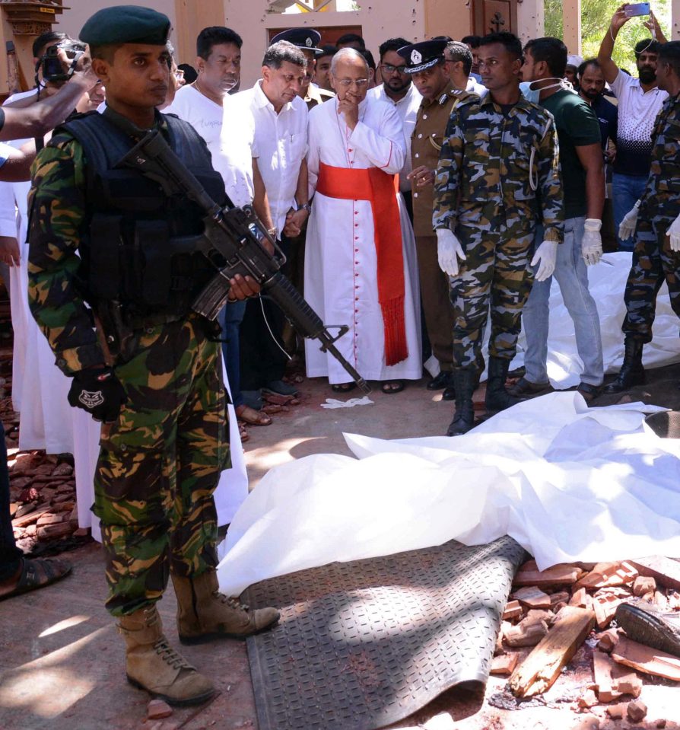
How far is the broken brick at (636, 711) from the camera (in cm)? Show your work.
Edges: (636, 699), (636, 723)
Actual span ≈ 6.5 cm
Span in the image = 723 - 699 = 24 px
Focal length ≈ 910 px
Depth = focal length * actual span / span in the image = 910 * 6.5 / 24 = 246.5 cm
